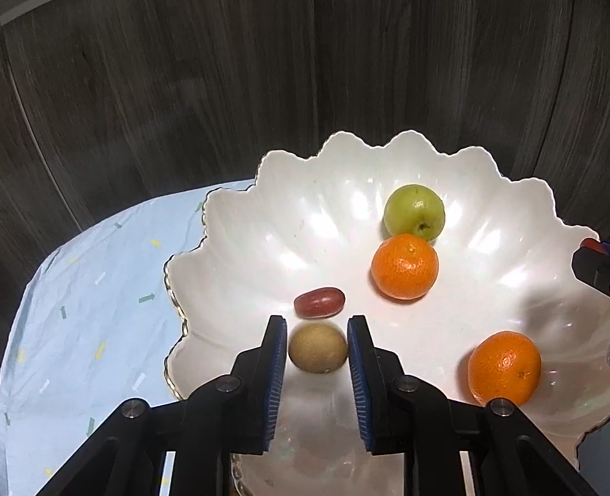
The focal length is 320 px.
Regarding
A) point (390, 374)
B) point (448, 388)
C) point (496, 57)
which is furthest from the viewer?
point (496, 57)

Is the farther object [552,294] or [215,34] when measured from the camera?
[215,34]

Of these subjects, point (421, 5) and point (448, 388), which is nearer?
point (448, 388)

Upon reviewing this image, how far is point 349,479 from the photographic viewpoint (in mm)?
119

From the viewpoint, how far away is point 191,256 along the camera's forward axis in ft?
0.568

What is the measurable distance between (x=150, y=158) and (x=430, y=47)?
15.51 inches

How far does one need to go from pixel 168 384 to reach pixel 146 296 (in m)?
0.139

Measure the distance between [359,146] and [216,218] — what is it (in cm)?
13.4

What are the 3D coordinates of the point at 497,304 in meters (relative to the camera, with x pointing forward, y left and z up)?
(0.199, -0.142, -0.042)

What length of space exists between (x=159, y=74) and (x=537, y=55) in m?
0.444

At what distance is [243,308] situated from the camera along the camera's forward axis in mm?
196

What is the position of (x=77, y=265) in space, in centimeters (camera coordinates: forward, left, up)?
(25.5, 22.8, -1.8)

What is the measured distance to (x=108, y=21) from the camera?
0.746ft

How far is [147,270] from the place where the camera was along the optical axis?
25.0cm

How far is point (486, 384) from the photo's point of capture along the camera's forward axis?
0.136 metres

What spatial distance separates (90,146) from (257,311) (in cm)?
29.1

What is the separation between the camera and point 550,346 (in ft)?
0.507

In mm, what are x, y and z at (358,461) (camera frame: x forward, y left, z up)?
(133, -26, -110)

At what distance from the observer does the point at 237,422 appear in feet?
0.221

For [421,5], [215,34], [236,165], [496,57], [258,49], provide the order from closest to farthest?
1. [496,57]
2. [421,5]
3. [215,34]
4. [258,49]
5. [236,165]

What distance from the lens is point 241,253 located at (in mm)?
210

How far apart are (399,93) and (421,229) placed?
0.932 ft

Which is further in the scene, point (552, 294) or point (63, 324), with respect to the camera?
point (63, 324)
